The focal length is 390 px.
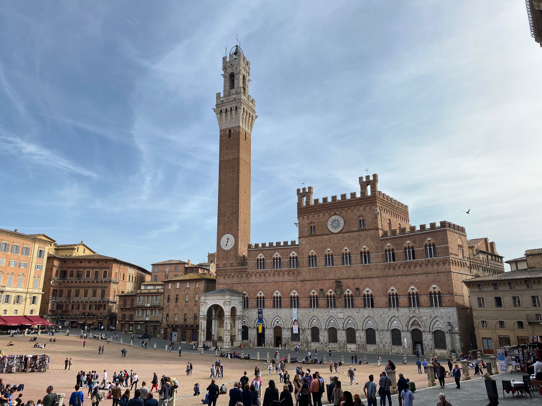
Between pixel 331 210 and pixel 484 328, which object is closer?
pixel 484 328

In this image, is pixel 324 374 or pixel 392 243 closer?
pixel 324 374

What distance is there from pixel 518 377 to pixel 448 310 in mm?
21346

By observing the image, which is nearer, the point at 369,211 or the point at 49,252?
the point at 369,211

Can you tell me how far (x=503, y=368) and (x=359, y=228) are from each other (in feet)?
89.6

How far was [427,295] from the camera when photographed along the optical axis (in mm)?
44094

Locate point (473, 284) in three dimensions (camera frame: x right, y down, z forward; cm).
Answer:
(2149, 870, 4172)

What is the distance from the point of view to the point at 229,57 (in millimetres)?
70125

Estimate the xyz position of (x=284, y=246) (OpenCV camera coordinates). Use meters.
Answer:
(1.96, 6.18, 56.00)

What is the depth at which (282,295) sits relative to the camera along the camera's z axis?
5434 cm

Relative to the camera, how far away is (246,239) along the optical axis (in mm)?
61531

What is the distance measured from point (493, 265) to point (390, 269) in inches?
673

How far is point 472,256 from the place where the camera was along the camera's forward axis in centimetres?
4997

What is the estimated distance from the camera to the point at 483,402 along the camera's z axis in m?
16.5

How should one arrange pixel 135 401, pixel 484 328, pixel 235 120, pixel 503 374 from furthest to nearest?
pixel 235 120
pixel 484 328
pixel 503 374
pixel 135 401

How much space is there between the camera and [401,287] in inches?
1812

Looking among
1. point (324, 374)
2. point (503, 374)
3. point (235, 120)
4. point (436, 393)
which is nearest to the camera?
point (436, 393)

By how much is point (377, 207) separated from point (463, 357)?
19736 mm

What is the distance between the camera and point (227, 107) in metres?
66.4

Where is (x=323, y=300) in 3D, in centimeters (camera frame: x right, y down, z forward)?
(690, 1269, 5125)

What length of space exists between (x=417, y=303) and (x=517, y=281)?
10.3 metres

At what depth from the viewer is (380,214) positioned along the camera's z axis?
1987 inches

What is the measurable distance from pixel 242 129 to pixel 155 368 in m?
40.9
